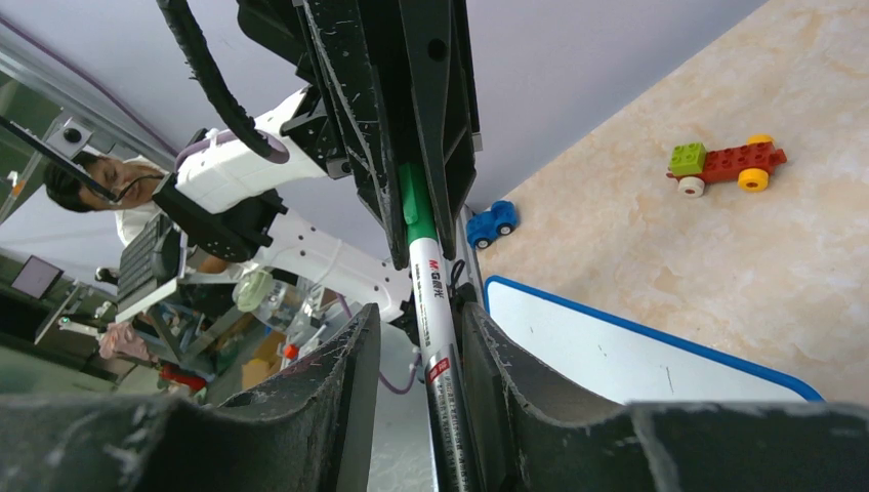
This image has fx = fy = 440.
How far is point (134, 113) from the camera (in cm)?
72.3
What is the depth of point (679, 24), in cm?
68.2
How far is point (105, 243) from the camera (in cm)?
326.3
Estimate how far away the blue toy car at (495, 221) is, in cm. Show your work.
True size ≈ 9.4 cm
Edges: (467, 238), (515, 210)
Size in pixels = √((515 − 467)² + (238 − 210)²) = 56 px
Distance = focal length × true size ÷ size in pixels = 440 × 9.4 ÷ 56 = 73.9 cm
